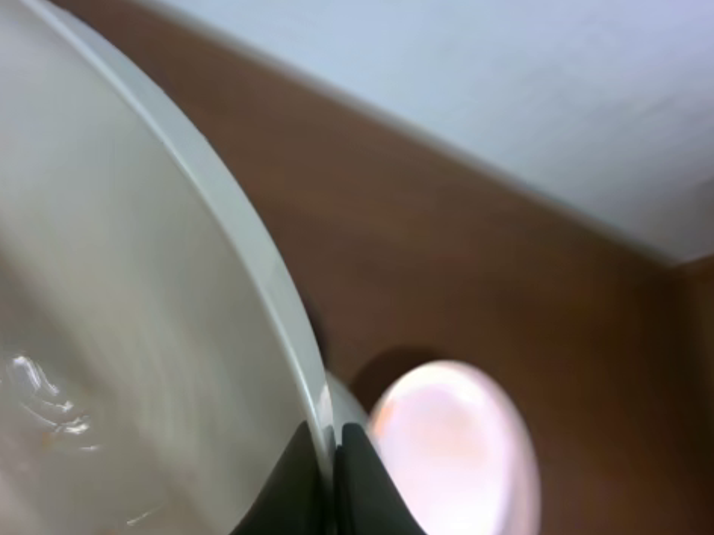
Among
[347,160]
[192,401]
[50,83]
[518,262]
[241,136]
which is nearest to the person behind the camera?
[50,83]

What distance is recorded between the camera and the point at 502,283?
1.829ft

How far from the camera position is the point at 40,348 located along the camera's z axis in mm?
129

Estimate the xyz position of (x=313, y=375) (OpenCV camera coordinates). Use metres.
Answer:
(-0.008, 0.021, 0.094)

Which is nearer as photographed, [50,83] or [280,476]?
[280,476]

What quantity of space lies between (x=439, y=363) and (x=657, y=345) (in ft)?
1.535

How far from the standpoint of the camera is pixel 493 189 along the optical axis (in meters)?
0.615

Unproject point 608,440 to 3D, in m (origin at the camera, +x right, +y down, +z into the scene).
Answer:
(0.287, 0.198, 0.575)

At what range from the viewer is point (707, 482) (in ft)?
2.205

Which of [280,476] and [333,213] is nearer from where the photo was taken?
[280,476]

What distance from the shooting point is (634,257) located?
785mm

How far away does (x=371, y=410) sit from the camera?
1.287ft

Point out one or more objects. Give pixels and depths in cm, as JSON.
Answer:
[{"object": "white dirty plate", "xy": [76, 299], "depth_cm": 12.0}]

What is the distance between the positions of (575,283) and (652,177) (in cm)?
15.9

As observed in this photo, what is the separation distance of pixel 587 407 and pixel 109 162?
1.947ft

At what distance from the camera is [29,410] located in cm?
13.3

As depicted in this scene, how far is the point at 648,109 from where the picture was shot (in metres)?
0.519

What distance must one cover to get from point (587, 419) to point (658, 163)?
314 mm
